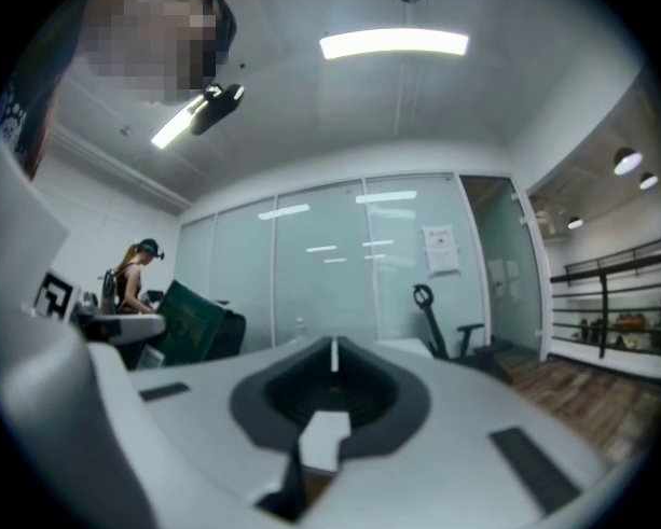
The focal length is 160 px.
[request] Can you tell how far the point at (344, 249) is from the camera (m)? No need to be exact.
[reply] It's roughly 1.61m from the lens.
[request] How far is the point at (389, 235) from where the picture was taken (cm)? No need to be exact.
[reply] That's 154cm.
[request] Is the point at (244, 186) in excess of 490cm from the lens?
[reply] No.
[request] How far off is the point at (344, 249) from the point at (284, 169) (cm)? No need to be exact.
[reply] Straight line: 146cm.
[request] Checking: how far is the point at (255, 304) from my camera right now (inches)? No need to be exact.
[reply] About 69in from the camera.
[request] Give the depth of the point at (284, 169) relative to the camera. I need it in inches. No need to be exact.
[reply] Somewhere near 79in.
